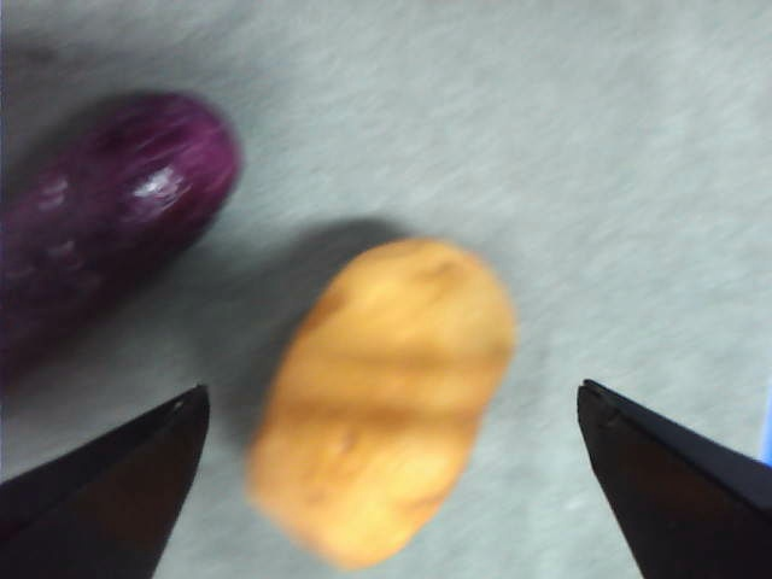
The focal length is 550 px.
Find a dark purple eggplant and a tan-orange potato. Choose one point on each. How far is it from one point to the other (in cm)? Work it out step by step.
Dark purple eggplant: pixel (103, 217), depth: about 14.6 cm
Tan-orange potato: pixel (384, 393), depth: about 13.3 cm
Gap across the image: about 8.7 cm
Depth gap = 14.6 - 13.3 = 1.3 cm
Total distance = sqrt(gap across the image^2 + depth gap^2) = sqrt(8.7^2 + 1.3^2) = 8.8 cm
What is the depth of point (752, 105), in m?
0.182
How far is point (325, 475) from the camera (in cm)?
13.5
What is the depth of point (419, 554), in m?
0.195
